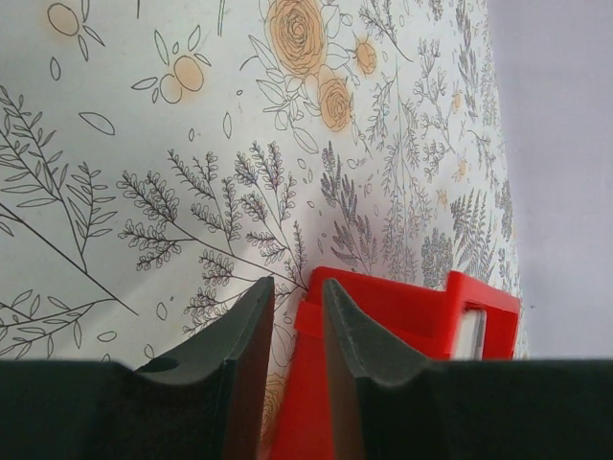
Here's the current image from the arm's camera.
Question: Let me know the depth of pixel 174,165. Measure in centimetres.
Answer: 14.9

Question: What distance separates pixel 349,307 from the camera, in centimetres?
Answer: 11.3

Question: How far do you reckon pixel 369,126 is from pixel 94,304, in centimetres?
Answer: 17.2

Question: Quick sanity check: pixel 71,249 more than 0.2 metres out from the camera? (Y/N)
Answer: N

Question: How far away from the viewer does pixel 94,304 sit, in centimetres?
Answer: 13.3

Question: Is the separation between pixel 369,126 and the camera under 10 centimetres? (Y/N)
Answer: N

